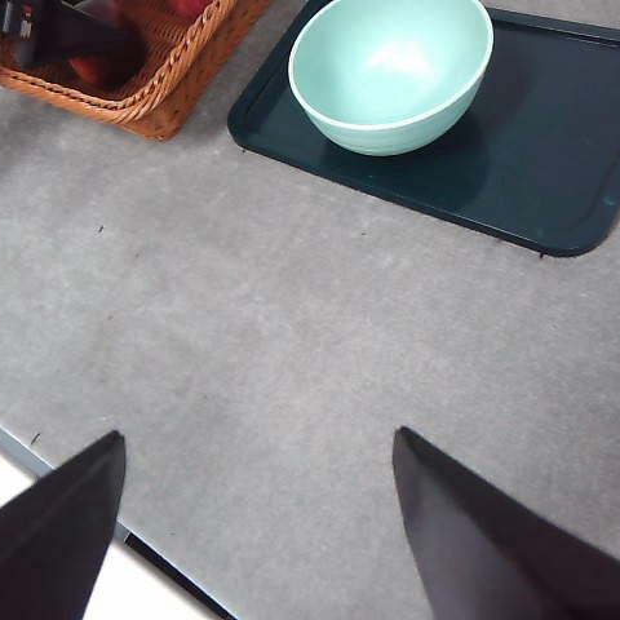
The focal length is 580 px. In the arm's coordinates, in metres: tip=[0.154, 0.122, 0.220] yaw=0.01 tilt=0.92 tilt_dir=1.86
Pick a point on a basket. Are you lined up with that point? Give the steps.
Basket: at (154, 102)
Going straight down, the gripper lands at: (392, 552)
Offset right in the picture ≈ -0.121 m
Offset up in the picture ≈ 0.278 m
Picture right, in the arm's axes = (cos(yaw), sin(yaw)) = (cos(0.01), sin(0.01)) = (1.000, 0.010)
Picture up, in the arm's axes = (-sin(yaw), cos(yaw)) = (-0.010, 1.000)
Move = offset right * picture right + offset up * picture up = -0.121 * (1.000, 0.010) + 0.278 * (-0.010, 1.000) = (-0.124, 0.277) m
New position = tip + move = (0.154, 0.122) + (-0.124, 0.277) = (0.030, 0.399) m
Distance to move = sqrt((-0.124)^2 + 0.277^2) = 0.303 m
Lined up (within 0.02 m)? 0.303 >= 0.02, so no
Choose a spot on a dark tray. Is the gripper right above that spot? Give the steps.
Dark tray: at (536, 171)
Going straight down, the gripper lands at: (392, 552)
Offset right in the picture ≈ 0.107 m
Offset up in the picture ≈ 0.208 m
Picture right, in the arm's axes = (cos(yaw), sin(yaw)) = (cos(0.01), sin(0.01)) = (1.000, 0.010)
Picture up, in the arm's axes = (-sin(yaw), cos(yaw)) = (-0.010, 1.000)
Move = offset right * picture right + offset up * picture up = 0.107 * (1.000, 0.010) + 0.208 * (-0.010, 1.000) = (0.105, 0.209) m
New position = tip + move = (0.154, 0.122) + (0.105, 0.209) = (0.259, 0.331) m
Distance to move = sqrt(0.105^2 + 0.209^2) = 0.234 m
Lined up (within 0.02 m)? 0.234 >= 0.02, so no
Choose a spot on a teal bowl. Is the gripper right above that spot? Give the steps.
Teal bowl: at (384, 71)
Going straight down, the gripper lands at: (392, 552)
Offset right in the picture ≈ 0.029 m
Offset up in the picture ≈ 0.308 m
Picture right, in the arm's axes = (cos(yaw), sin(yaw)) = (cos(0.01), sin(0.01)) = (1.000, 0.010)
Picture up, in the arm's axes = (-sin(yaw), cos(yaw)) = (-0.010, 1.000)
Move = offset right * picture right + offset up * picture up = 0.029 * (1.000, 0.010) + 0.308 * (-0.010, 1.000) = (0.026, 0.308) m
New position = tip + move = (0.154, 0.122) + (0.026, 0.308) = (0.180, 0.430) m
Distance to move = sqrt(0.026^2 + 0.308^2) = 0.309 m
Lined up (within 0.02 m)? 0.309 >= 0.02, so no
